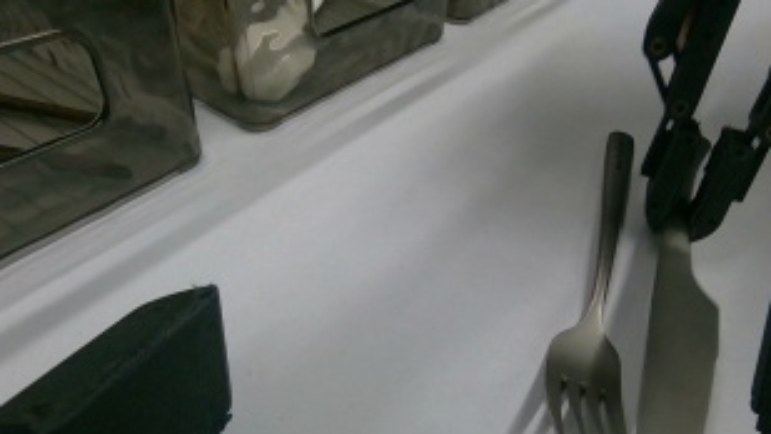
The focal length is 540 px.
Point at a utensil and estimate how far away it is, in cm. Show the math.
Position in the image: (682, 327)
Endpoints: (642, 392), (707, 400)
Size in pixels = sqrt((707 - 642)^2 + (400 - 392)^2) = 65 px
Actual size: about 2.1 cm
Depth = focal length * actual size / size in pixels = 540 * 2.1 / 65 = 17.4 cm
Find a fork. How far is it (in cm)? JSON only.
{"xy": [582, 362], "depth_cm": 16.8}
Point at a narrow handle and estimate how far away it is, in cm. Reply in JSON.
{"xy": [620, 140], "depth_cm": 26.0}
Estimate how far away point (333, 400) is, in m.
0.149
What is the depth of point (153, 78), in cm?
17.8
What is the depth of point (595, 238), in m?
0.213
